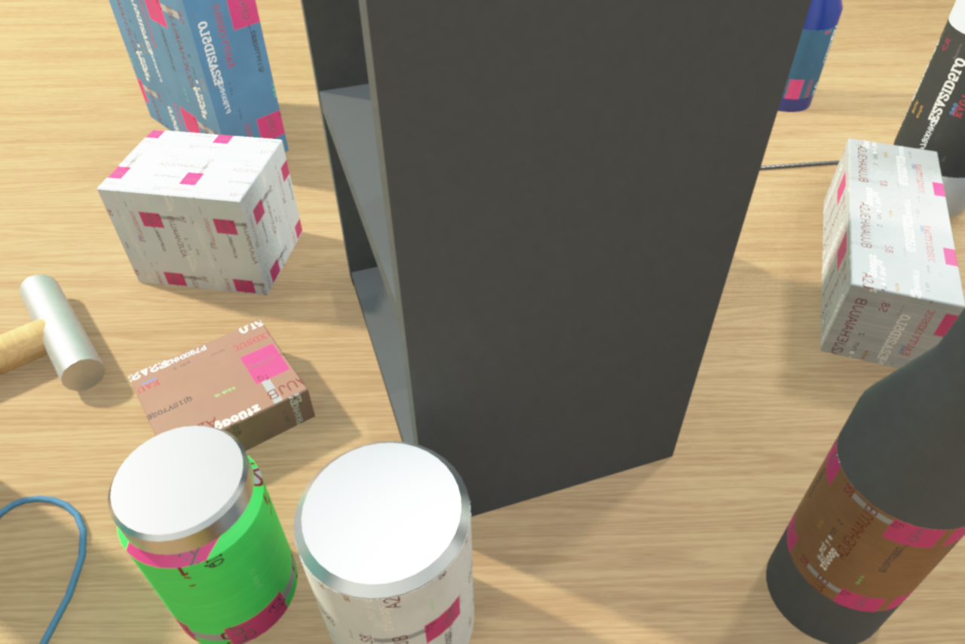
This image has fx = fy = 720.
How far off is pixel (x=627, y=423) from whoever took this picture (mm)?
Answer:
around 405 millimetres
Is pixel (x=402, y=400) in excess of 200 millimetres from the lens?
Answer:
yes
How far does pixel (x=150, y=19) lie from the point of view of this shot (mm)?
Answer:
around 629 millimetres
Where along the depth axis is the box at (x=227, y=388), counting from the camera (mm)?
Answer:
around 454 millimetres
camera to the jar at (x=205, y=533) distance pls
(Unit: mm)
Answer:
around 298 millimetres
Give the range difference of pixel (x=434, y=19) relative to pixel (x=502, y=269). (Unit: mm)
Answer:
around -78 millimetres
